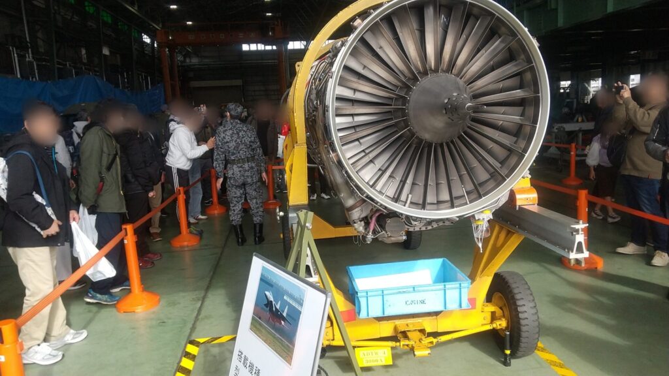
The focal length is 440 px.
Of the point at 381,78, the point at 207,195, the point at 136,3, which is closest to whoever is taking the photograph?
the point at 381,78

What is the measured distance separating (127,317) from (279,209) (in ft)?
11.2

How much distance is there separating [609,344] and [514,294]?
85 cm

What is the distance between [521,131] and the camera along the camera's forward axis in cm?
241

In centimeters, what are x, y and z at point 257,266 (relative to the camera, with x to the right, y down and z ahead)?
(-36, 37, 211)

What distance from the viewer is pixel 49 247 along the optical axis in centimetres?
306

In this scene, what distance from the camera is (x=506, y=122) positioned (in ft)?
8.05

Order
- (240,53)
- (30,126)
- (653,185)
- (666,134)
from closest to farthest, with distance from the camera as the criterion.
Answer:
(30,126) < (666,134) < (653,185) < (240,53)

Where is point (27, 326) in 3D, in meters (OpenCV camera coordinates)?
(-2.06, 0.93, 2.99)

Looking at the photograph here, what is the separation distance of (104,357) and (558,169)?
9601 millimetres

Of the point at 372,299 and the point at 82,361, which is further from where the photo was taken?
the point at 82,361

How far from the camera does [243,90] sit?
28.6 metres

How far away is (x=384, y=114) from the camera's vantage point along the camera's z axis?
2395 millimetres

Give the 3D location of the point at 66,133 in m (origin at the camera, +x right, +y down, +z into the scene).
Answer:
(-3.73, -0.76, 6.20)

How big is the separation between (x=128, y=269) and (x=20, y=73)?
29.2ft

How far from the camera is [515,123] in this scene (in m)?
2.40

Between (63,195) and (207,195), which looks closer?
(63,195)

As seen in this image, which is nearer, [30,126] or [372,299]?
[372,299]

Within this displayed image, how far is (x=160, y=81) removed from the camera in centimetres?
2514

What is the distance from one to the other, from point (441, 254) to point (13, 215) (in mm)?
3942

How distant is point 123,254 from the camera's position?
4461 millimetres

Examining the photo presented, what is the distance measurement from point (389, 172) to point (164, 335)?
227cm

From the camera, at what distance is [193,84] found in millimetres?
27016
